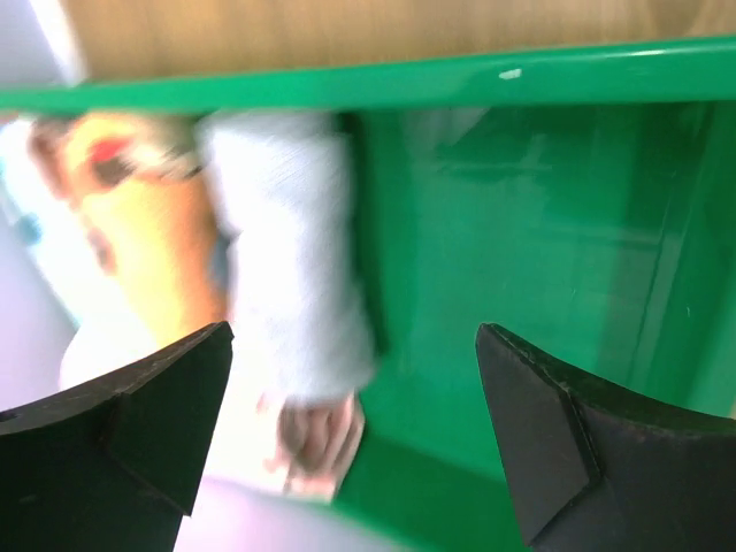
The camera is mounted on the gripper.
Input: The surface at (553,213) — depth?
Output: Roughly 18.4 cm
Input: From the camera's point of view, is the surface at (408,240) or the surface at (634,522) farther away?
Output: The surface at (408,240)
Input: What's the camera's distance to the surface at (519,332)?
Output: Roughly 22.1 cm
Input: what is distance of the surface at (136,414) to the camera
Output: Roughly 9.1 cm
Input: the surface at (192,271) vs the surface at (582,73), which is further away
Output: The surface at (192,271)
